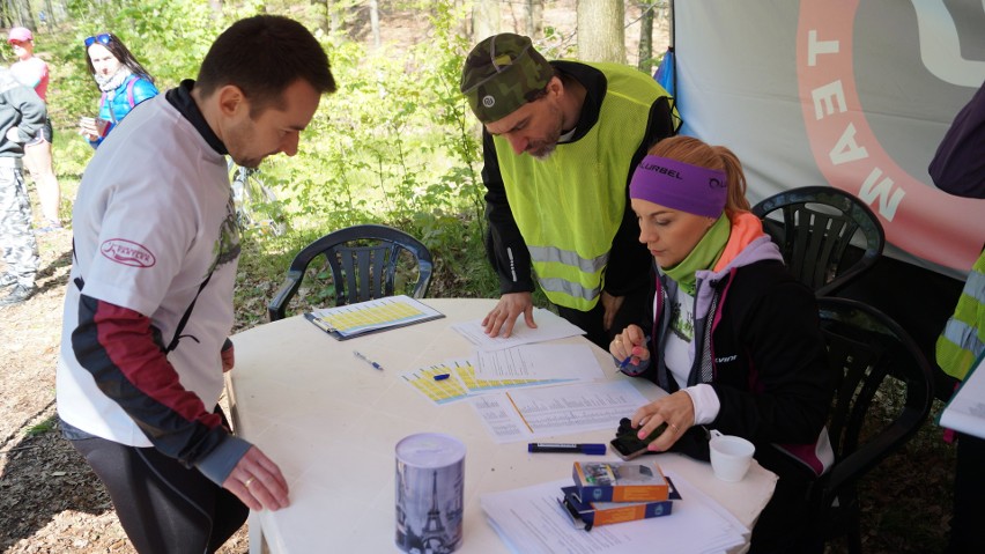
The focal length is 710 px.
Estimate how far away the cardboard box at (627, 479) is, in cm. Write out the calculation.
Edges: (574, 482), (668, 482)
Real span parallel to the image plane ≈ 17.9 cm
Apparent span = 668 - 574 = 94 px
Distance = focal length × real span / apparent span = 710 × 17.9 / 94 = 135.2 cm
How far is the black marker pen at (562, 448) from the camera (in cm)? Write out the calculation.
Edges: (527, 448), (606, 449)
Real span parallel to the image plane ≈ 17.5 cm
Apparent span = √((606 - 527)² + (449 - 448)²) = 79 px
Distance = focal length × real span / apparent span = 710 × 17.5 / 79 = 157.3 cm
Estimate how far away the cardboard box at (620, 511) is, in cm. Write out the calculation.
Edges: (561, 498), (680, 499)
Real span parallel to the image plane ≈ 22.0 cm
Apparent span = √((680 - 561)² + (499 - 498)²) = 119 px
Distance = focal length × real span / apparent span = 710 × 22.0 / 119 = 131.3 cm
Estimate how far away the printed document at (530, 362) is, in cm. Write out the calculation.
Edges: (472, 362), (599, 362)
Real span parallel to the image plane ≈ 36.6 cm
Apparent span = 599 - 472 = 127 px
Distance = focal length × real span / apparent span = 710 × 36.6 / 127 = 204.6 cm
